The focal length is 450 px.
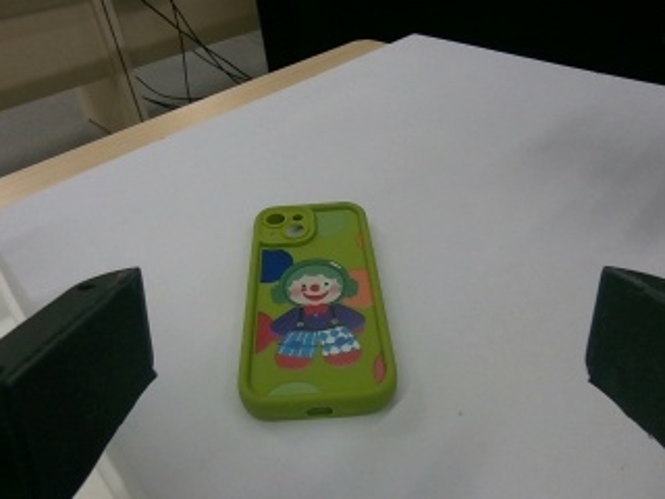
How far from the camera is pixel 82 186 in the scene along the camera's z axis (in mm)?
379

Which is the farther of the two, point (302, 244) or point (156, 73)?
point (156, 73)

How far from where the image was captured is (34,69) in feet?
4.661

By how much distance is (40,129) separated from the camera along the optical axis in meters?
2.034

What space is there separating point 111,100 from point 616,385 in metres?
2.023

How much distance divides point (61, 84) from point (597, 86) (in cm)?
161.1

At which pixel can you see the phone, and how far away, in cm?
(321, 308), 24.9 cm

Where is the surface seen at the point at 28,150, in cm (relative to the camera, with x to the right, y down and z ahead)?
(-128.1, -41.5, 188.0)

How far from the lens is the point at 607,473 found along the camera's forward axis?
0.614 ft

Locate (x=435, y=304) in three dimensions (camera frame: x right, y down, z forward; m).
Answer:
(0.061, 0.033, 0.269)

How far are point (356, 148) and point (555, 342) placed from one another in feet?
0.791

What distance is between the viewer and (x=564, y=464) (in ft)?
0.625

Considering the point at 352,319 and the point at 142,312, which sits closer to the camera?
the point at 142,312

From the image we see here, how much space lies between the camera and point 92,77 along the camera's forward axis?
1550 mm

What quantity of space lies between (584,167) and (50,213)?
1.406 feet

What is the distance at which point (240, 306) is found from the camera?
10.78 inches

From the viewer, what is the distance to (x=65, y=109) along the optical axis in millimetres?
2189

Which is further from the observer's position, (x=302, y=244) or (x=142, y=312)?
(x=302, y=244)
